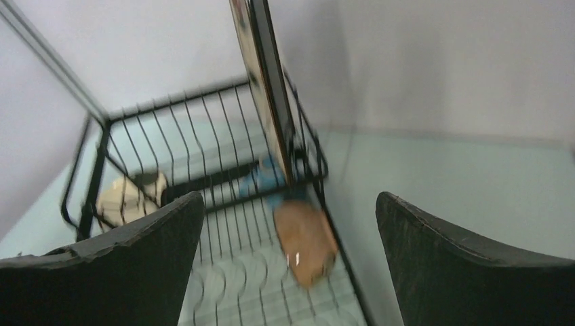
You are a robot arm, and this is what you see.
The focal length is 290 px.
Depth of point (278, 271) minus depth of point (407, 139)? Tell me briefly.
Close to -14.8 centimetres.
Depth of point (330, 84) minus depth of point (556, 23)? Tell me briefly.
Close to 17.5 centimetres.
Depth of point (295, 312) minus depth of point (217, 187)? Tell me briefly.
Close to -16.5 centimetres.
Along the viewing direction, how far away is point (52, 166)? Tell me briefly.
74.7 centimetres, roughly.
